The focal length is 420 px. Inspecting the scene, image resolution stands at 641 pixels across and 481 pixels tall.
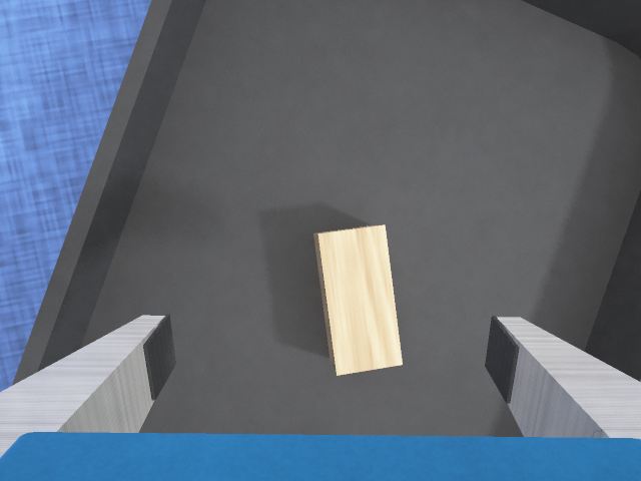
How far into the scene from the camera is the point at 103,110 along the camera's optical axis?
0.631ft

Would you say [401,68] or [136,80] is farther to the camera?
[401,68]

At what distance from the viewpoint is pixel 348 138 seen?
200mm

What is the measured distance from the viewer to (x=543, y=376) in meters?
0.090

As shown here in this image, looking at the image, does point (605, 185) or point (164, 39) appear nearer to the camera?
point (164, 39)

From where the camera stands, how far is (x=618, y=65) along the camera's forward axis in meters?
0.213

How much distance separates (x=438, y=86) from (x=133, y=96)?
0.136m

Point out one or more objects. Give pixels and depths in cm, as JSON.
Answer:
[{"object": "block", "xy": [358, 299], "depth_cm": 17.8}, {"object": "tray", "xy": [355, 140], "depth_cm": 20.1}]

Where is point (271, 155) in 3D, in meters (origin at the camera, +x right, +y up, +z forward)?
(-0.023, 0.040, 0.197)

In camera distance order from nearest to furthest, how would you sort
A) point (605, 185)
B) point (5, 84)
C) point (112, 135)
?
point (112, 135)
point (5, 84)
point (605, 185)

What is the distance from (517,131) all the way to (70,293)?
8.32 inches

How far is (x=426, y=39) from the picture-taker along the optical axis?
203 mm

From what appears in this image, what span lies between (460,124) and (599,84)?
0.248 ft

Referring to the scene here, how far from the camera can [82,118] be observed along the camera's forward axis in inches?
7.54

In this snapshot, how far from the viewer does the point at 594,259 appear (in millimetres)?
214

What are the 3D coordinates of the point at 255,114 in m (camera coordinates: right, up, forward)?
(-0.030, 0.058, 0.196)

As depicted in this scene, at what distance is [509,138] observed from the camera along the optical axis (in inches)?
8.19
